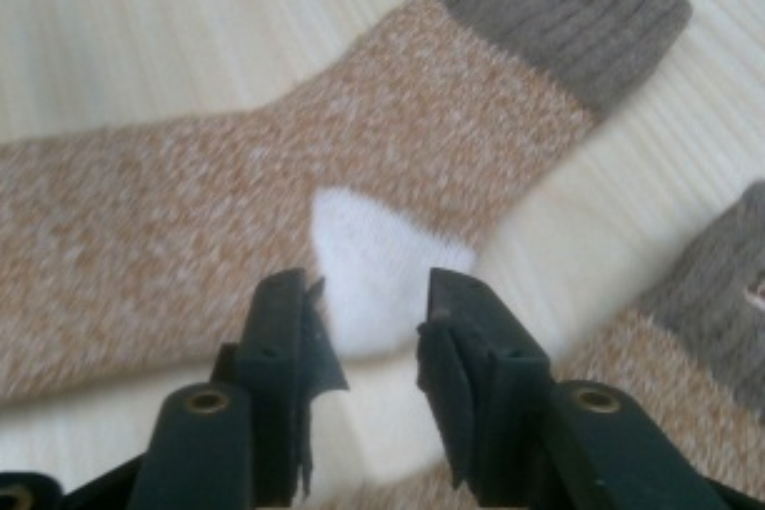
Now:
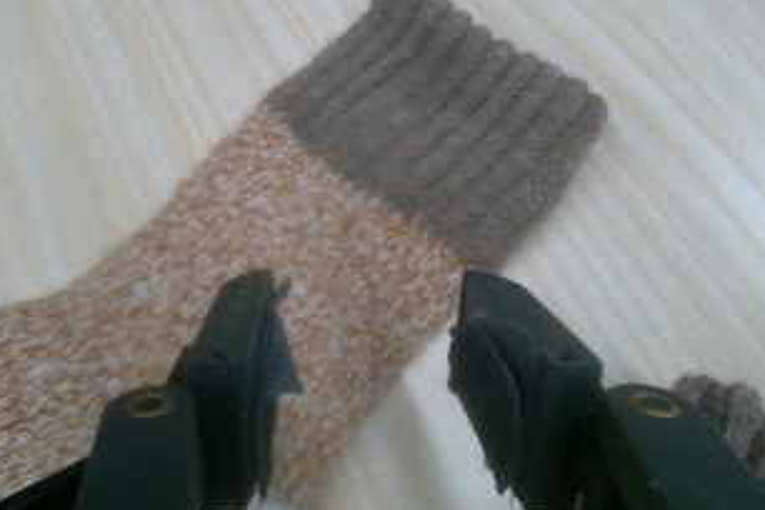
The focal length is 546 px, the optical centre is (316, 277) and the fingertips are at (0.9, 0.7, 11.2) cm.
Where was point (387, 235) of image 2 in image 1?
[524, 84]
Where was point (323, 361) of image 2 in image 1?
[479, 163]
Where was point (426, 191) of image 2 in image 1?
[555, 52]
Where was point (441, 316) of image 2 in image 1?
[564, 145]
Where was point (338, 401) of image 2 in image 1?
[495, 185]
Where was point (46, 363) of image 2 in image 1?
[262, 149]
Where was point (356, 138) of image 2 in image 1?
[498, 15]
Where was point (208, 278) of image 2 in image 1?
[388, 102]
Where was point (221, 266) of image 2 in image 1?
[397, 94]
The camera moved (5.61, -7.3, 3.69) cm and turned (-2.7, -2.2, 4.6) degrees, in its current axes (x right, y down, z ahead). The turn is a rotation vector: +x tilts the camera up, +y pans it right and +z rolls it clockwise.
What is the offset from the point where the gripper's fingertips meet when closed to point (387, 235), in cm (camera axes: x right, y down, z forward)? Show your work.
Same point in image 1: (524, 84)
Lens distortion: small
Without the rotation = (524, 84) rotated by (2.7, 2.2, -4.6) degrees = (535, 34)
Parallax in y = 34 - 235 = -201 px
Pixels from centre = 34 - 277 = -243 px
Depth = (focal length * move down - pixels from centre * move ahead) / parallax = (546 * (-7.3) - (-243) * 3.69) / (-201) = (-3985.8 - (-896.67)) / (-201) = -3089.13 / (-201) = 15.4 cm
Right of the camera = (x - centre x) * depth / focal length = (387 - 316) * 15.4 / 546 = 2.0 cm
Down from the camera = (y - centre y) * depth / focal length = (235 - 277) * 15.4 / 546 = -1.2 cm
From the fingertips = (right, down, depth) - fingertips = (2.0, -1.2, 15.4) - (0.9, 0.7, 11.2) = (1.1, -1.9, 4.2) cm
If I closed now, would that point be between the fingertips? no
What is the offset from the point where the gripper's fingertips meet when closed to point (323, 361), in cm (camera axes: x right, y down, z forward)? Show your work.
Same point in image 1: (479, 163)
Lens distortion: small
Without the rotation = (479, 163) rotated by (2.7, 2.2, -4.6) degrees = (493, 120)
Parallax in y = 120 - 361 = -241 px
Pixels from centre = 120 - 277 = -157 px
Depth = (focal length * move down - pixels from centre * move ahead) / parallax = (546 * (-7.3) - (-157) * 3.69) / (-241) = (-3985.8 - (-579.33)) / (-241) = -3406.47 / (-241) = 14.1 cm
Right of the camera = (x - centre x) * depth / focal length = (323 - 316) * 14.1 / 546 = 0.2 cm
Down from the camera = (y - centre y) * depth / focal length = (361 - 277) * 14.1 / 546 = 2.2 cm
From the fingertips = (right, down, depth) - fingertips = (0.2, 2.2, 14.1) - (0.9, 0.7, 11.2) = (-0.7, 1.5, 2.9) cm
If I closed now, would that point be between the fingertips? no
